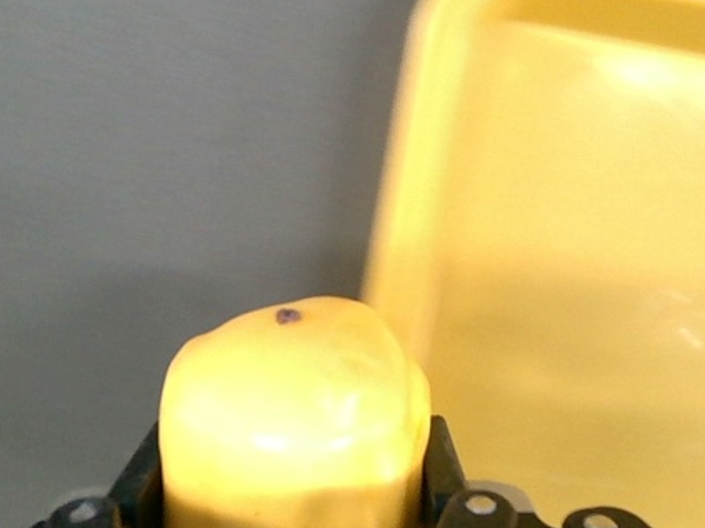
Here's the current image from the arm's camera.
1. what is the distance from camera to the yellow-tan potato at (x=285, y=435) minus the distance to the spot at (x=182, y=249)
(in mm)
-116
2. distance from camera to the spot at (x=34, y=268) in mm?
235
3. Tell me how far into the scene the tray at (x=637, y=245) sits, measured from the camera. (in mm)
236
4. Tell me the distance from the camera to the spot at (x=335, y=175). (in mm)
230
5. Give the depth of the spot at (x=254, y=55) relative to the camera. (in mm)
219
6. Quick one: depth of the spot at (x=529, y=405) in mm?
249
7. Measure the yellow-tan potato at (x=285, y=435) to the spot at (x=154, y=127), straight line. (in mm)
144
